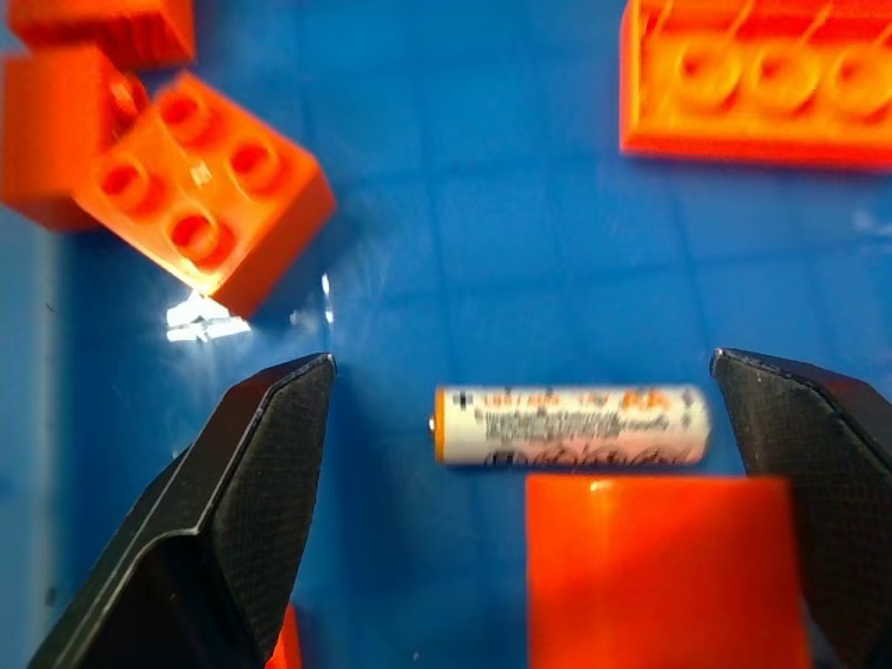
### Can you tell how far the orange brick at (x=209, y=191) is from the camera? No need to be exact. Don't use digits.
ten centimetres

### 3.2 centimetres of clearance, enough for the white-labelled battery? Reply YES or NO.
YES

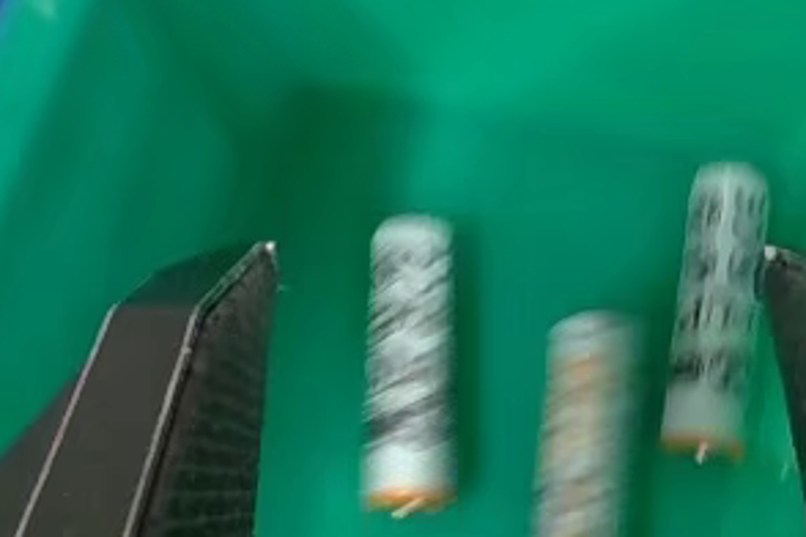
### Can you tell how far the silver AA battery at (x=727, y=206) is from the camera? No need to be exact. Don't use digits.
nineteen centimetres

